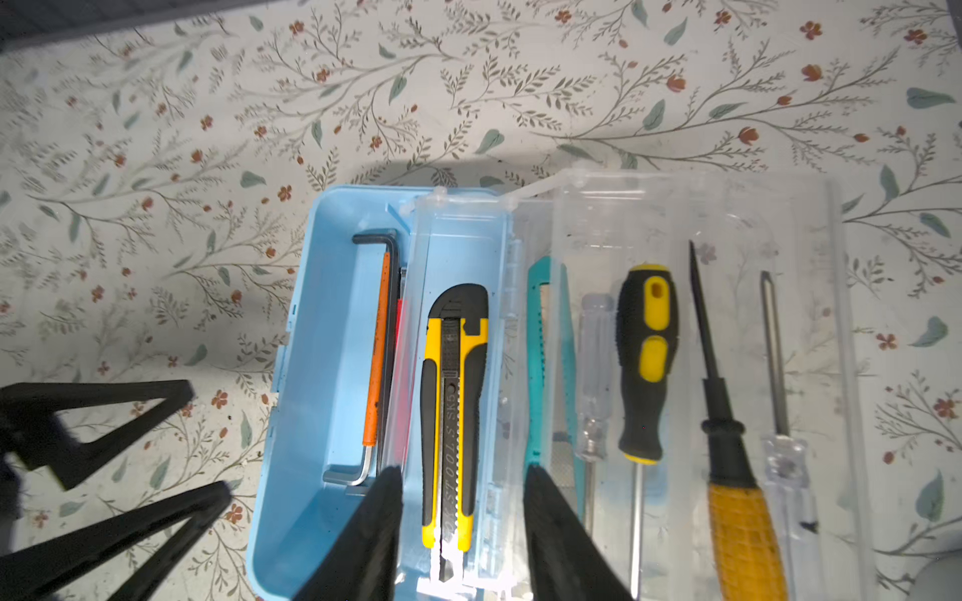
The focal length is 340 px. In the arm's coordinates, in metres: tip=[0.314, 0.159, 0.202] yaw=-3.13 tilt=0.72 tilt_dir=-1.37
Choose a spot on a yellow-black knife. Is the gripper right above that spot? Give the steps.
Yellow-black knife: at (455, 389)
Where the gripper would land: (491, 429)
Offset right in the image ≈ -0.021 m
Offset up in the image ≈ 0.021 m
Image right, in the arm's axes = (cos(yaw), sin(yaw)) = (cos(-3.13), sin(-3.13)) = (-1.000, -0.012)
Image up, in the arm's axes = (-sin(yaw), cos(yaw)) = (0.012, -1.000)
Move = offset right × image right + offset up × image up = -0.021 × (-1.000, -0.012) + 0.021 × (0.012, -1.000) = (0.021, -0.021) m
Target = tip + move = (0.314, 0.159) + (0.021, -0.021) = (0.335, 0.138) m
Length of the move = √(0.021² + (-0.021)²) = 0.030 m
Lined up (within 0.02 m)? 0.030 ≥ 0.02, so no
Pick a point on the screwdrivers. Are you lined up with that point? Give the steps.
Screwdrivers: at (645, 364)
Where the gripper would land: (491, 429)
Offset right in the image ≈ 0.072 m
Offset up in the image ≈ 0.032 m
Image right, in the arm's axes = (cos(yaw), sin(yaw)) = (cos(-3.13), sin(-3.13)) = (-1.000, -0.012)
Image up, in the arm's axes = (-sin(yaw), cos(yaw)) = (0.012, -1.000)
Move = offset right × image right + offset up × image up = 0.072 × (-1.000, -0.012) + 0.032 × (0.012, -1.000) = (-0.072, -0.033) m
Target = tip + move = (0.314, 0.159) + (-0.072, -0.033) = (0.242, 0.126) m
Length of the move = √((-0.072)² + (-0.033)²) = 0.079 m
Lined up (within 0.02 m)? 0.079 ≥ 0.02, so no
